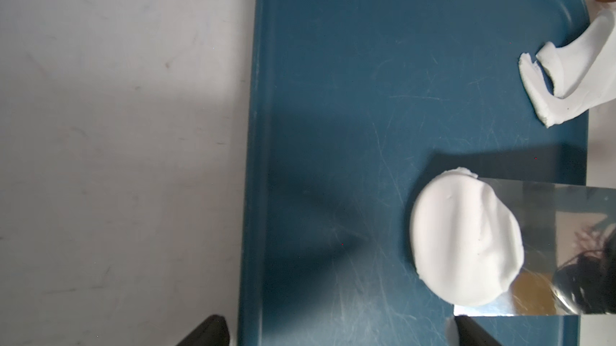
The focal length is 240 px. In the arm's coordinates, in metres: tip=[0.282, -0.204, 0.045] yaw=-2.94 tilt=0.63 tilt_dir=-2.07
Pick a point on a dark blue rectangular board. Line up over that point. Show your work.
Dark blue rectangular board: pixel (390, 98)
Going straight down, the gripper lands at: (318, 297)
Gap right in the picture ~ 0.040 m
Gap up in the picture ~ 0.096 m
Picture right, in the arm's axes = (cos(yaw), sin(yaw)) = (cos(-2.94), sin(-2.94)) = (-0.980, -0.200)
Picture up, in the arm's axes = (-sin(yaw), cos(yaw)) = (0.200, -0.980)
Move = gap right * picture right + gap up * picture up = 0.040 * (-0.980, -0.200) + 0.096 * (0.200, -0.980) = (-0.020, -0.102) m
Goal = tip + move = (0.282, -0.204) + (-0.020, -0.102) = (0.262, -0.306) m
Length of the move = sqrt((-0.020)**2 + (-0.102)**2) = 0.104 m
Lined up before the move (within 0.02 m)? 0.104 >= 0.02, so no
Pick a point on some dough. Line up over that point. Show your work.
Dough: pixel (467, 248)
Going straight down, the gripper lands at: (318, 297)
Gap right in the picture ~ 0.080 m
Gap up in the picture ~ 0.018 m
Picture right, in the arm's axes = (cos(yaw), sin(yaw)) = (cos(-2.94), sin(-2.94)) = (-0.980, -0.200)
Picture up, in the arm's axes = (-sin(yaw), cos(yaw)) = (0.200, -0.980)
Move = gap right * picture right + gap up * picture up = 0.080 * (-0.980, -0.200) + 0.018 * (0.200, -0.980) = (-0.075, -0.034) m
Goal = tip + move = (0.282, -0.204) + (-0.075, -0.034) = (0.207, -0.238) m
Length of the move = sqrt((-0.075)**2 + (-0.034)**2) = 0.082 m
Lined up before the move (within 0.02 m)? 0.082 >= 0.02, so no
